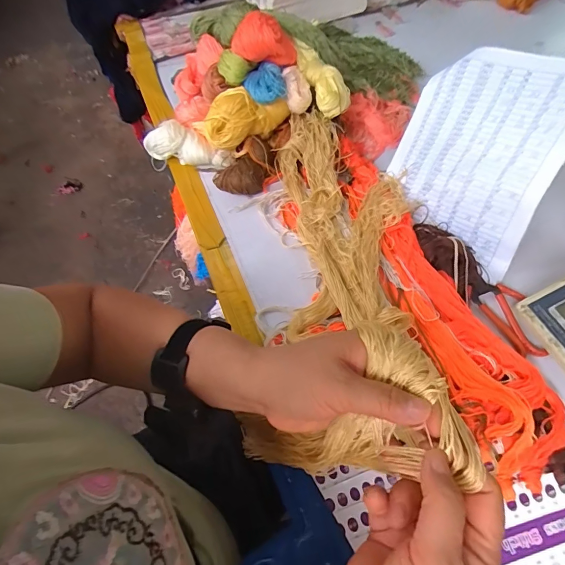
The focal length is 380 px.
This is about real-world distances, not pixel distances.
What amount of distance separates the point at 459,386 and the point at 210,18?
2.062ft

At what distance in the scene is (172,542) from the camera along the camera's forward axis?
0.854 feet

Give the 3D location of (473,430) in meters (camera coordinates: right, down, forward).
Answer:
(0.196, 0.152, 0.392)

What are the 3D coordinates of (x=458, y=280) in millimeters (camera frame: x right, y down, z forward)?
(221, -3, 480)

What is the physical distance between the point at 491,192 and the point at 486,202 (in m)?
0.01

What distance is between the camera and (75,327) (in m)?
0.35

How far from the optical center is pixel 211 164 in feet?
2.05

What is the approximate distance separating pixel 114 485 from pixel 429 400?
0.21m

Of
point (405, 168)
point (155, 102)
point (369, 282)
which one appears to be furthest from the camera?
point (155, 102)

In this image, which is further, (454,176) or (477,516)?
(454,176)

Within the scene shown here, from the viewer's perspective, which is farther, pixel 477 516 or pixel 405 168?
pixel 405 168

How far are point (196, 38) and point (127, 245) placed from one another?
900 millimetres

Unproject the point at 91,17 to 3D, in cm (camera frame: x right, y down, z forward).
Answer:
(-45.3, -62.9, 90.7)

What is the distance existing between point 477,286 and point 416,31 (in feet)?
2.33

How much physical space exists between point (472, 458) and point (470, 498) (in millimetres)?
22

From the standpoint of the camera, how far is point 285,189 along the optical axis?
57.7 centimetres

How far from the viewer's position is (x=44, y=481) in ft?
0.70

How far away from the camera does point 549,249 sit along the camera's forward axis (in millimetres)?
531

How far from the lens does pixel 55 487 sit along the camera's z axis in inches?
8.52

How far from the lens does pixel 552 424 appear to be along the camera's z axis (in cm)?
37.9

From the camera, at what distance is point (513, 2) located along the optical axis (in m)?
0.88

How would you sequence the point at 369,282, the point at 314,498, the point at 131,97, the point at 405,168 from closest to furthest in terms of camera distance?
the point at 314,498, the point at 369,282, the point at 405,168, the point at 131,97

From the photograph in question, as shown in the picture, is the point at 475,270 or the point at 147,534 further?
the point at 475,270
